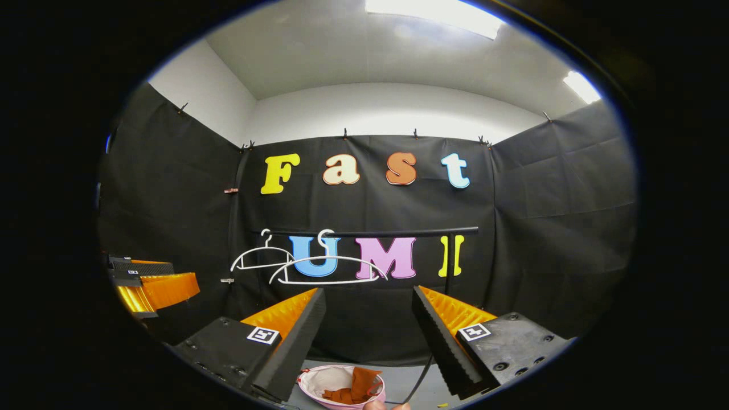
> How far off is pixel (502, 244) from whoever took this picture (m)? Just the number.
0.894
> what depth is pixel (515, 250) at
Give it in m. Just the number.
0.803
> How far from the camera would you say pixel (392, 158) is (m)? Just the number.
1.117
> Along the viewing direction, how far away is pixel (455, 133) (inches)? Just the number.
47.4
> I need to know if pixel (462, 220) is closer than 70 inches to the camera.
Yes.
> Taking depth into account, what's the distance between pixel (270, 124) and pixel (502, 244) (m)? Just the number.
2.404
